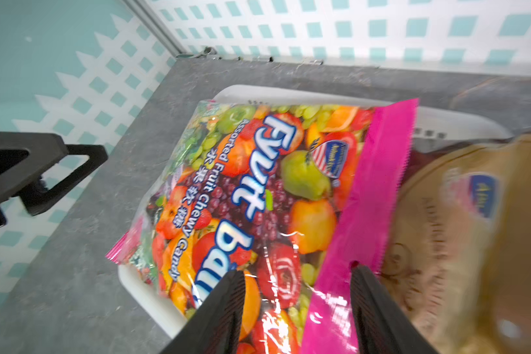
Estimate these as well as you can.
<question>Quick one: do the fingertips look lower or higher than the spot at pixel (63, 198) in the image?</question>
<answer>lower</answer>
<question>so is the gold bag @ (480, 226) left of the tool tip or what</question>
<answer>nope</answer>
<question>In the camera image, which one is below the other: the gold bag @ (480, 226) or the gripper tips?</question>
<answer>the gripper tips</answer>
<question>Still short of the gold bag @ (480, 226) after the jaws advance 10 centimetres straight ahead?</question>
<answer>nope</answer>
